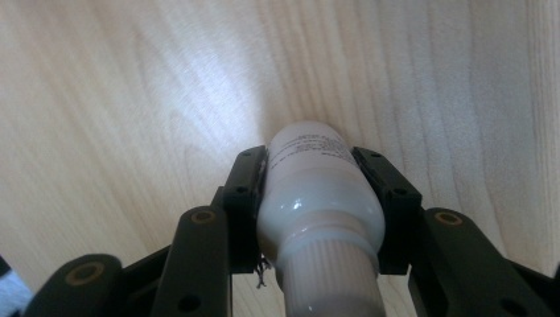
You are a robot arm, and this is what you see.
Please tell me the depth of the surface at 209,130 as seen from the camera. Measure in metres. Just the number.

0.119

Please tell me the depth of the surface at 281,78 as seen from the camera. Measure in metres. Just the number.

0.109

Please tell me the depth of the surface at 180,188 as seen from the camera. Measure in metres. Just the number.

0.129

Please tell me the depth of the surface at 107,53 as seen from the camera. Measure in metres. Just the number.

0.110

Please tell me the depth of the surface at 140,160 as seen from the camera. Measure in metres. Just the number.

0.126

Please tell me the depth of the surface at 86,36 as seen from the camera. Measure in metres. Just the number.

0.108

